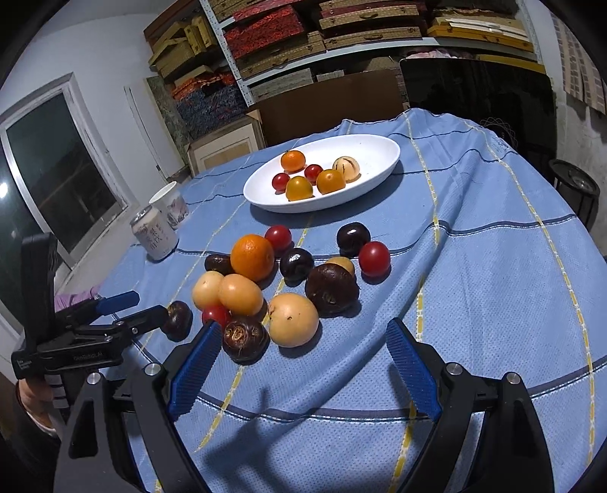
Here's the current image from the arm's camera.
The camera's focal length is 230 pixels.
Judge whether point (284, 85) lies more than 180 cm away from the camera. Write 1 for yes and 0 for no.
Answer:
0
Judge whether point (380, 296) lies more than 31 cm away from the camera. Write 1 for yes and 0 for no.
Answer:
0
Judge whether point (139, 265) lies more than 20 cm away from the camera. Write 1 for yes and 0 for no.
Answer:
1
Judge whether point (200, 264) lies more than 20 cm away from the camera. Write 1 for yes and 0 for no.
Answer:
1
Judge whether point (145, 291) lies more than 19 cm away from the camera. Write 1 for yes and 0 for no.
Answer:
1
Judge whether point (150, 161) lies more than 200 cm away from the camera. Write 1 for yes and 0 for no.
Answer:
0
